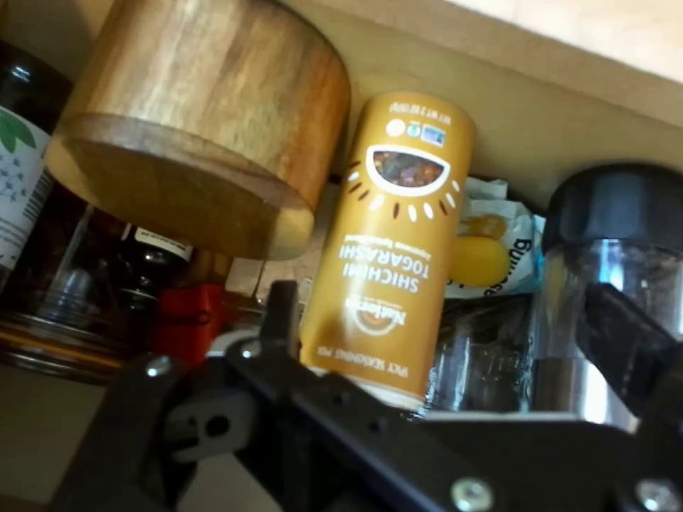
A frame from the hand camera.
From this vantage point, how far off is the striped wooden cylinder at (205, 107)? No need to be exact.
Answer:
0.16 m
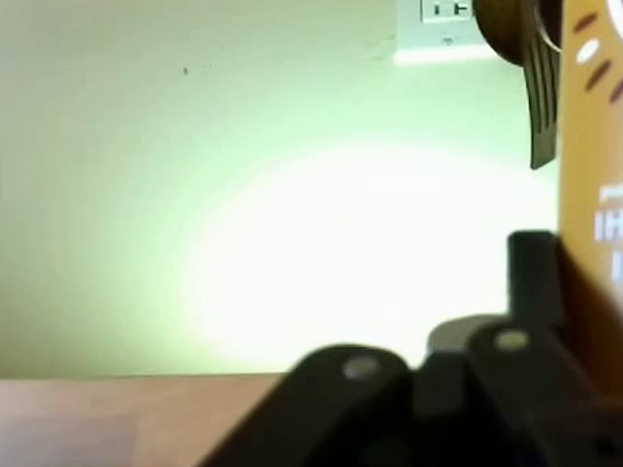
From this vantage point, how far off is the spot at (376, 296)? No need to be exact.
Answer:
0.60 m
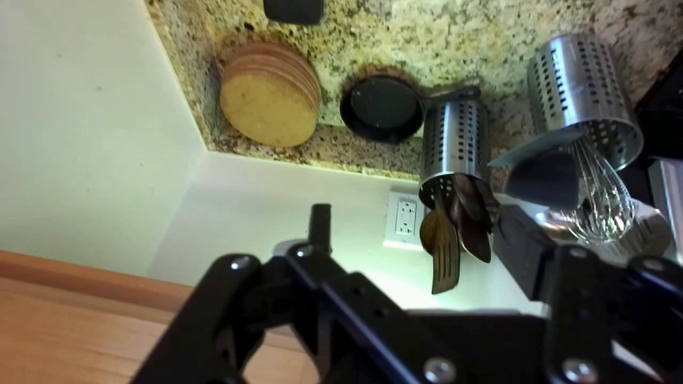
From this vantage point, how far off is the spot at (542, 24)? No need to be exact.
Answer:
0.57 m
